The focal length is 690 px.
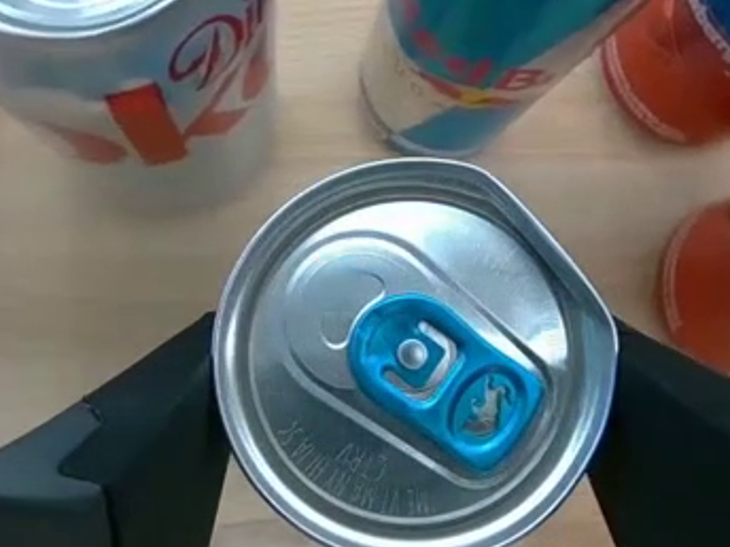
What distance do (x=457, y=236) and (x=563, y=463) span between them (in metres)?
0.03

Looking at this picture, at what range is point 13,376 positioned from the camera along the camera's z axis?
210 mm

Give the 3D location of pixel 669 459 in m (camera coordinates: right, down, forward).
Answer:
(0.035, 0.021, 0.080)

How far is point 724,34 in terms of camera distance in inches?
7.02

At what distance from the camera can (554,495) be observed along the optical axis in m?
0.09

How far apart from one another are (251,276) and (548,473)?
0.04 metres

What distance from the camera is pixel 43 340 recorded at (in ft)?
0.69

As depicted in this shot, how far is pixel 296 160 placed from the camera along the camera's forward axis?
0.740 feet

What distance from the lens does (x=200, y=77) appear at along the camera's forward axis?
0.385 feet

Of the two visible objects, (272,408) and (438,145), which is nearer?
(272,408)

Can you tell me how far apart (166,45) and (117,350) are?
0.432ft

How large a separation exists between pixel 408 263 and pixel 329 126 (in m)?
0.15

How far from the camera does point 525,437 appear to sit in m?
0.09

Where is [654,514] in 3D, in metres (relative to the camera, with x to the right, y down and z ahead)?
(0.035, 0.029, 0.084)

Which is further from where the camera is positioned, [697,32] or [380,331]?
[697,32]

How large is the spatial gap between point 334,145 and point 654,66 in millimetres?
104

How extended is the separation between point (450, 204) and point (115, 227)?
153 mm

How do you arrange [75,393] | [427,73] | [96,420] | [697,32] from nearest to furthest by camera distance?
[96,420] < [427,73] < [697,32] < [75,393]

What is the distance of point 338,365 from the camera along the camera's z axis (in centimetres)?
8.9

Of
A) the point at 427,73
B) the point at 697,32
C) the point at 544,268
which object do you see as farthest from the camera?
the point at 697,32

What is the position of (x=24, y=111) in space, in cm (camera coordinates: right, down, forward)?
(-6.0, -2.9, 11.8)

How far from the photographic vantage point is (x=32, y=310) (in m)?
0.21

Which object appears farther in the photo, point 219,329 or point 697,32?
point 697,32
